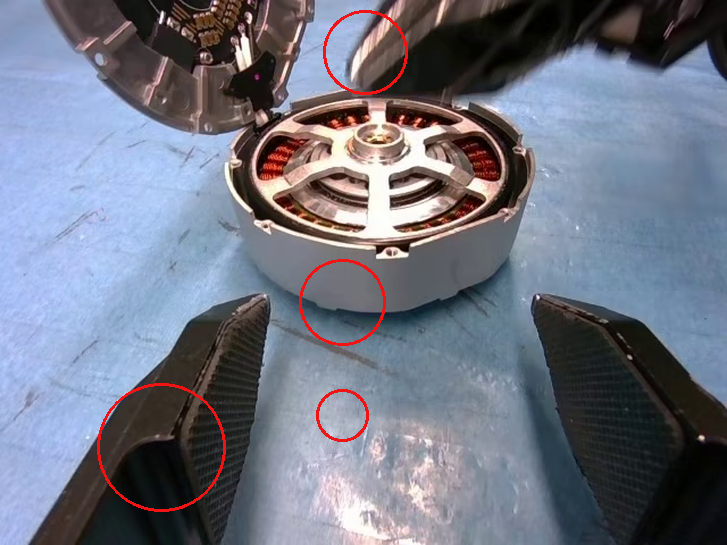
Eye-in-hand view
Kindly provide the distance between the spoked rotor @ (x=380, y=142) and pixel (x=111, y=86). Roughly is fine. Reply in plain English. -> Best guess: 7 cm.
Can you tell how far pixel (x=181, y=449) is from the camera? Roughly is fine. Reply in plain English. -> It's roughly 6 cm from the lens.
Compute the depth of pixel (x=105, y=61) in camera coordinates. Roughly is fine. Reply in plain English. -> Estimated at 10 cm.
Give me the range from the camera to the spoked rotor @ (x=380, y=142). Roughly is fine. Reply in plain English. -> Somewhere near 14 cm.
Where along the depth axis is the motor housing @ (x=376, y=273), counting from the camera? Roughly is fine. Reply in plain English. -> Roughly 11 cm from the viewpoint.
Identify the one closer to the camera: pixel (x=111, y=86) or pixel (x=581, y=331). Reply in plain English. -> pixel (x=581, y=331)
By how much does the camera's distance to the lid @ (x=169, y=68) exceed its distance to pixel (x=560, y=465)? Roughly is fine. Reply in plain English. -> The lid @ (x=169, y=68) sits 2 cm further back.
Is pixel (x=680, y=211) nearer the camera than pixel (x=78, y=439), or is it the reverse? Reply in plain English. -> Pixel (x=78, y=439), it seems.
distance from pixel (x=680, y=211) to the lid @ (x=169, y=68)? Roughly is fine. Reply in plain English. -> Estimated: 18 cm.
